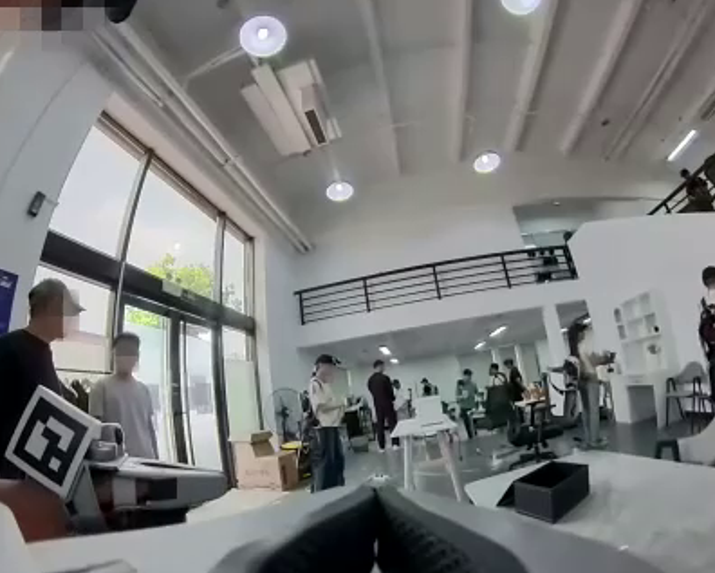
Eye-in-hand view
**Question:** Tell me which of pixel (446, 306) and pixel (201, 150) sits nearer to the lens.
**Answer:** Pixel (201, 150)

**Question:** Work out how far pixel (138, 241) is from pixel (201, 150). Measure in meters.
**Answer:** 1.70 m

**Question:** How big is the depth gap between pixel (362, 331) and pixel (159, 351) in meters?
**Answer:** 2.70 m

